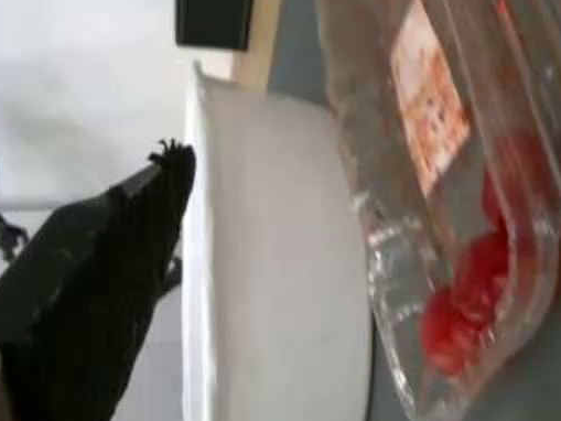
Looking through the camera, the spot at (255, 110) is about 31 cm away.
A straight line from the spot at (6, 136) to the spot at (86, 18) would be 24 cm long.
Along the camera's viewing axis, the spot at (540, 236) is 16 cm out.
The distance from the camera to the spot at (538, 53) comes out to 16 cm.
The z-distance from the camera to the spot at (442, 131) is 21 cm.
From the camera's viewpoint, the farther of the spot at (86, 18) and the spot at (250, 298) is the spot at (86, 18).
